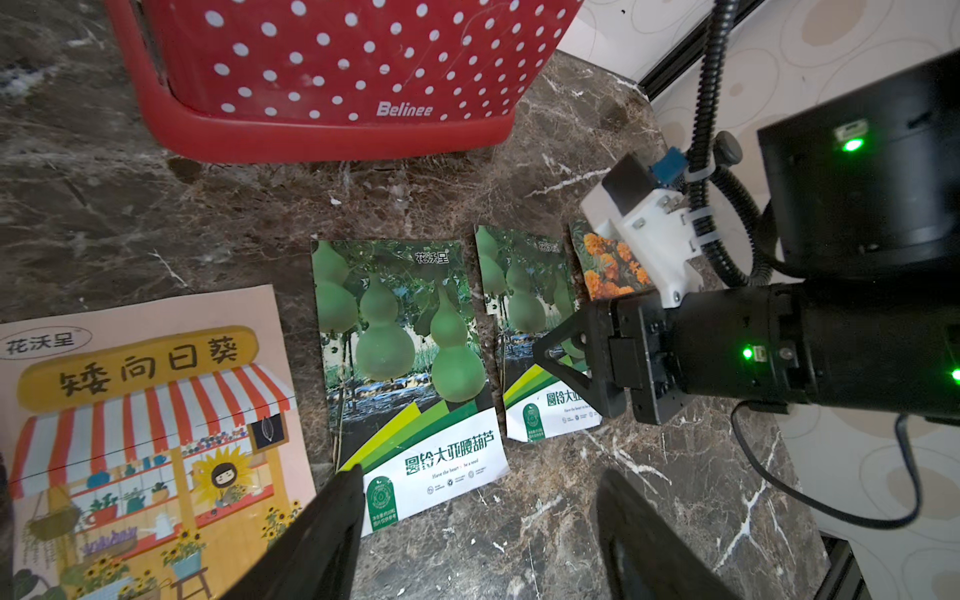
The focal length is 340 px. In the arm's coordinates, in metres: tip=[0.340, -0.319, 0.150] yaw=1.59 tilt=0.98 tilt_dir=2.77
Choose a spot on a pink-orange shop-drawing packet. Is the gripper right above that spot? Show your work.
Pink-orange shop-drawing packet: pixel (146, 416)
Going straight down, the gripper lands at: (365, 471)
Offset right in the picture: about -0.110 m
Offset up in the picture: about 0.025 m
Picture right, in the arm's axes = (cos(yaw), sin(yaw)) = (cos(1.59), sin(1.59)) = (-0.019, 1.000)
Picture up, in the arm's axes = (-sin(yaw), cos(yaw)) = (-1.000, -0.019)
Move = offset right * picture right + offset up * picture up = -0.110 * (-0.019, 1.000) + 0.025 * (-1.000, -0.019) = (-0.023, -0.110) m
New position = tip + move = (0.340, -0.319) + (-0.023, -0.110) = (0.317, -0.429) m
Distance to move = sqrt((-0.023)^2 + (-0.110)^2) = 0.112 m
Lined up (within 0.02 m)? 0.112 >= 0.02, so no
